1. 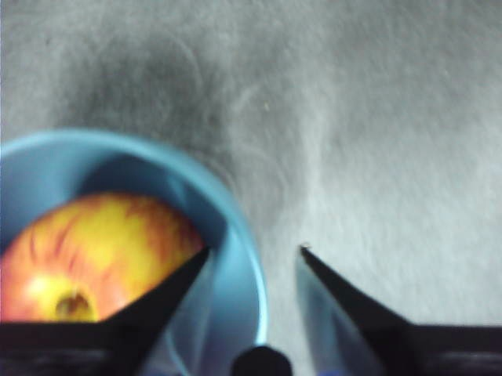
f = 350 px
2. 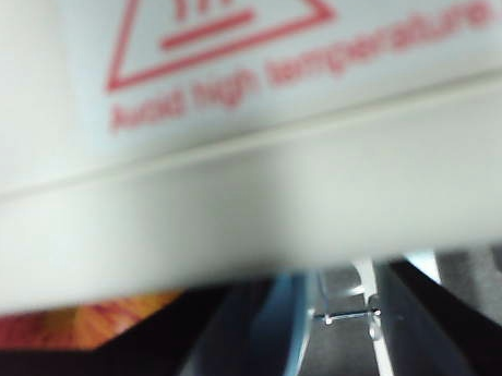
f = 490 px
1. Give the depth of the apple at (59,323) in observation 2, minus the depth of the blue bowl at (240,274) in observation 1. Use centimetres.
-2.7 centimetres
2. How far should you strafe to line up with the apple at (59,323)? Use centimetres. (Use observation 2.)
left: 6.4 centimetres
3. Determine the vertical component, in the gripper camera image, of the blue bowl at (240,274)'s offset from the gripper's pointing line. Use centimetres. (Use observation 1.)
down: 1.5 centimetres
